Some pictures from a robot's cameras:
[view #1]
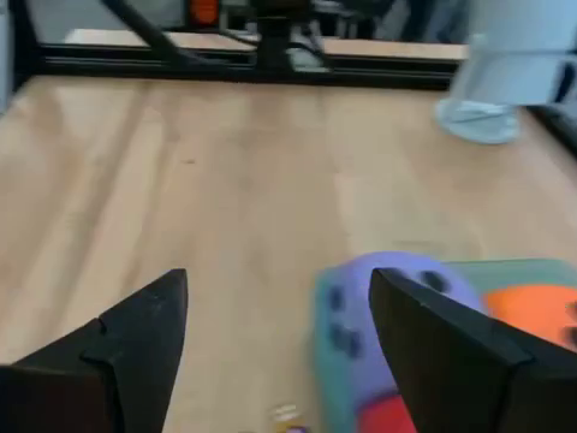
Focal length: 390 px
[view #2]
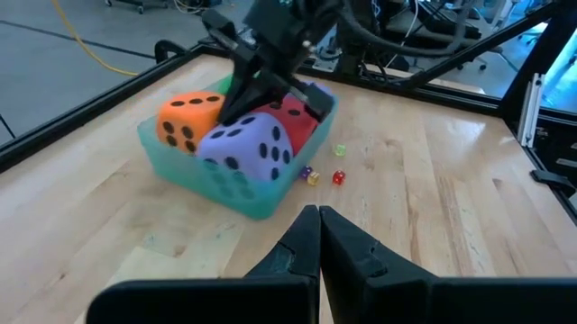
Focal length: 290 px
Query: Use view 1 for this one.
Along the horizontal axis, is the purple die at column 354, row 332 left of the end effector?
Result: no
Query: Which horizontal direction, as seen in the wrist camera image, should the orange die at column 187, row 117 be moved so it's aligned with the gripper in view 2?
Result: right
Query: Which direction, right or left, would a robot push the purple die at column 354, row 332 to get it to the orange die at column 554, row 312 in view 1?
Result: right
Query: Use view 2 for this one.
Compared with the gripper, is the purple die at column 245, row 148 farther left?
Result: yes
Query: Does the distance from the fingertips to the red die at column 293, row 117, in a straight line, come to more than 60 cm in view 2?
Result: no
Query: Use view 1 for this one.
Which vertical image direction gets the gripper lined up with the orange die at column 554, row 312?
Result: down
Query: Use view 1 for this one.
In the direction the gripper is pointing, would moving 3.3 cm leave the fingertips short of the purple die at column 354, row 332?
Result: yes
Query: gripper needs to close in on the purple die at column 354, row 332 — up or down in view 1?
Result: down
